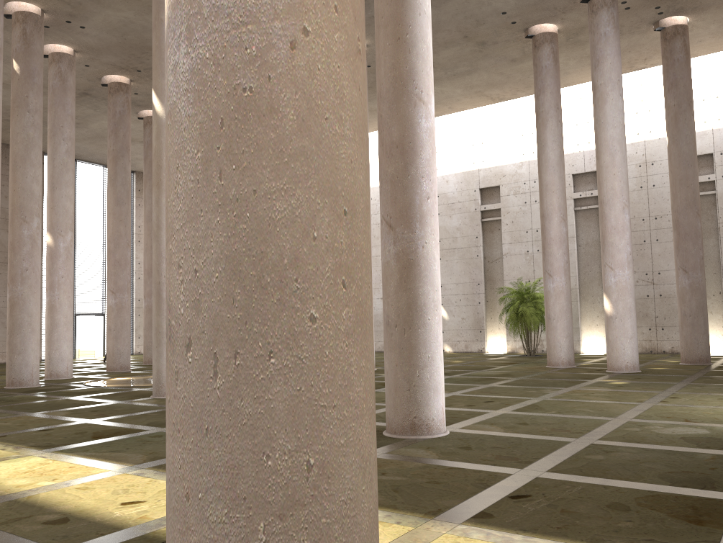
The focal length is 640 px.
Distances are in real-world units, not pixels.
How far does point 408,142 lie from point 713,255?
764 inches

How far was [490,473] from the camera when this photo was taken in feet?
20.4

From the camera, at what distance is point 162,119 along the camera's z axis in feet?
46.1

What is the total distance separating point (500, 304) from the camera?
25434 mm

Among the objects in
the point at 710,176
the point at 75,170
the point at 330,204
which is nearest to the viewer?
the point at 330,204

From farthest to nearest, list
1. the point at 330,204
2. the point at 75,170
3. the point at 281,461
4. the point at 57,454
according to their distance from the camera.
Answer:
the point at 75,170 → the point at 57,454 → the point at 330,204 → the point at 281,461

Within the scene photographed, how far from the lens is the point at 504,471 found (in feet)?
20.6

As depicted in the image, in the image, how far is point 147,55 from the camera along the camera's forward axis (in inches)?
836

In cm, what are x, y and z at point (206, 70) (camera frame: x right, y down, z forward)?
(-54, -70, 222)

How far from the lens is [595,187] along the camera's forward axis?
26.0m

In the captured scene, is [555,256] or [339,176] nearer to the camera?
[339,176]

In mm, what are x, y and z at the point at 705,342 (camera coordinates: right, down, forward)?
(10091, 2079, 18710)

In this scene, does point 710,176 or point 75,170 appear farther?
point 75,170

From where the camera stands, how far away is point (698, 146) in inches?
934

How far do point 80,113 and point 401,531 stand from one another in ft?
87.2

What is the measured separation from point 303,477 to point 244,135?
3.81 ft

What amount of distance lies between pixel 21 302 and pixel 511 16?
16.1m

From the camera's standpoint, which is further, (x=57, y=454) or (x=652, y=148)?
(x=652, y=148)

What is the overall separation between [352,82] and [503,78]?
2329 cm

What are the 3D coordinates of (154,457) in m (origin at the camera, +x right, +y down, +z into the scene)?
(-2.40, 2.15, 7.37)

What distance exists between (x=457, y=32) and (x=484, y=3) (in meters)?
1.88

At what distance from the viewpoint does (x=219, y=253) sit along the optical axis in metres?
2.15

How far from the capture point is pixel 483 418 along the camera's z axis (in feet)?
31.6
